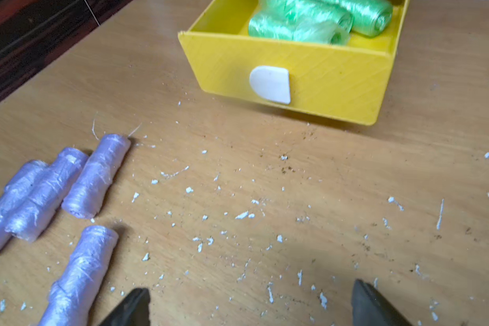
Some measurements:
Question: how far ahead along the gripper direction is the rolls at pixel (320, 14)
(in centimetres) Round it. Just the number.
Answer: 24

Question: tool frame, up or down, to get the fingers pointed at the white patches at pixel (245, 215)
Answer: down

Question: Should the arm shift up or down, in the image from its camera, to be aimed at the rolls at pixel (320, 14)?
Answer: up

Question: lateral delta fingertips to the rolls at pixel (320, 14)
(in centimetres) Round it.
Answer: 7 right

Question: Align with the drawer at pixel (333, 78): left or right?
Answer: right

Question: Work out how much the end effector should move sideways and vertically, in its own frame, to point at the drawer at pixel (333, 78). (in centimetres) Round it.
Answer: 7 right, 4 up

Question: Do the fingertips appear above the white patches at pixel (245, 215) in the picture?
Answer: no

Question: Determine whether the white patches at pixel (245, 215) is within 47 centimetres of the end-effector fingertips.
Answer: yes

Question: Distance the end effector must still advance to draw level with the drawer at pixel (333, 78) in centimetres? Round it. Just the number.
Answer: 15

